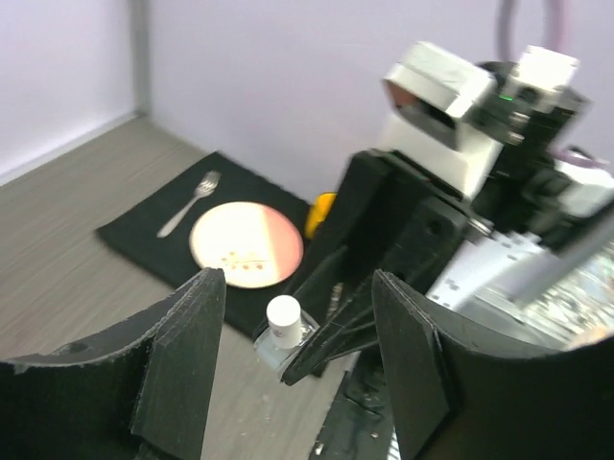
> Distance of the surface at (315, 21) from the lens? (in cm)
66.4
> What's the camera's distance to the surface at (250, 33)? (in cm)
72.6
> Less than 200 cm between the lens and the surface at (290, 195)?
Yes.
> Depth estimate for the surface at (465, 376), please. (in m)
0.064
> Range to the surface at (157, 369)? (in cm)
7.8
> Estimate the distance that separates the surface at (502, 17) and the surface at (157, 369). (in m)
0.667
